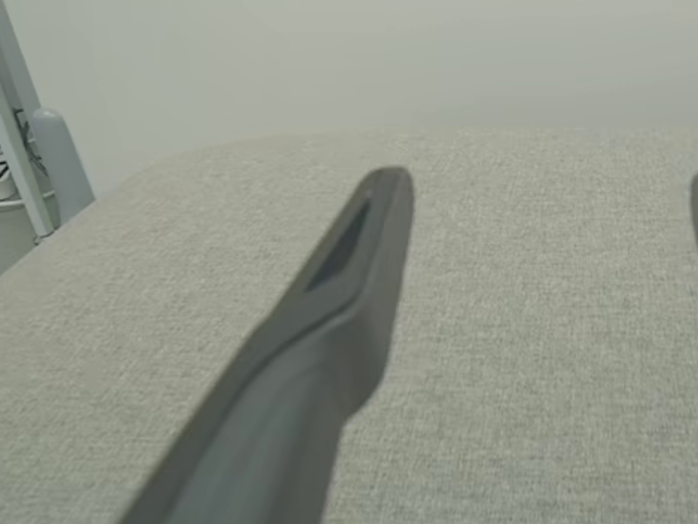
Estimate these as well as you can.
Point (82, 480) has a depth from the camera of 293 millimeters.
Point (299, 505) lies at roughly 77 millimeters from the camera.
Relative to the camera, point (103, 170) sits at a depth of 1001 millimeters.
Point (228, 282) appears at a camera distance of 373 millimeters.
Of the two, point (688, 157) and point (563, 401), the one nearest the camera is point (563, 401).
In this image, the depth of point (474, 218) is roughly 374 millimeters.
